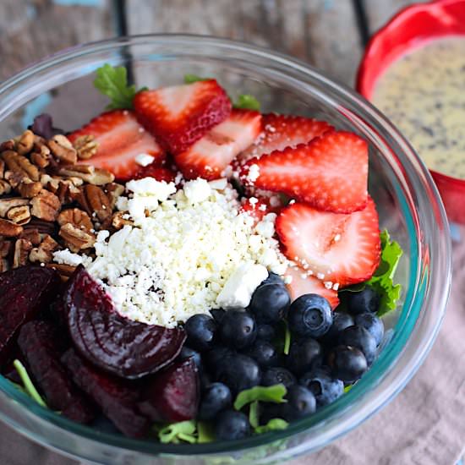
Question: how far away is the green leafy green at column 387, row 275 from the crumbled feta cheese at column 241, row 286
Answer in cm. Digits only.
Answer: 6.1

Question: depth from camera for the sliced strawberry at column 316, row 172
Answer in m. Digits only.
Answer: 0.404

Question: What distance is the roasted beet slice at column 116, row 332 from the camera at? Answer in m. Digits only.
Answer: 0.355

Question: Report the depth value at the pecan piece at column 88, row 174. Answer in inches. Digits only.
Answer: 15.9

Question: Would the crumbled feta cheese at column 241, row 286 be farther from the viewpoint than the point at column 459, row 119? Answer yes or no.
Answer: No.

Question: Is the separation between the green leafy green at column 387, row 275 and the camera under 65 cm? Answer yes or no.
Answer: Yes.

